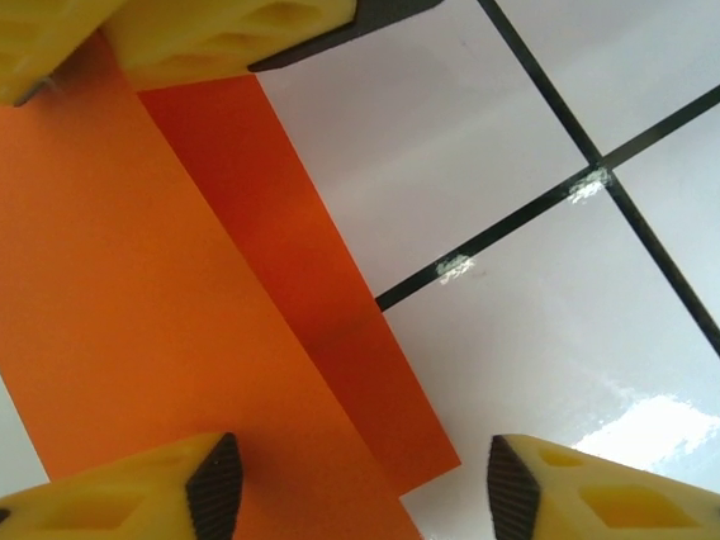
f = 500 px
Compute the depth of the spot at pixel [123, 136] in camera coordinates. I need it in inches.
3.3 inches
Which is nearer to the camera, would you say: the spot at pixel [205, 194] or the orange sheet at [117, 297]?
The orange sheet at [117, 297]
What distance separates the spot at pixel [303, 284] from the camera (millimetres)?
127 millimetres
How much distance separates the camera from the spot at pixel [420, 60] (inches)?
5.1 inches
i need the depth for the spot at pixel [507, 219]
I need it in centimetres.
12.6 centimetres
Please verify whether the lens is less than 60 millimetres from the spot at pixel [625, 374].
Nope
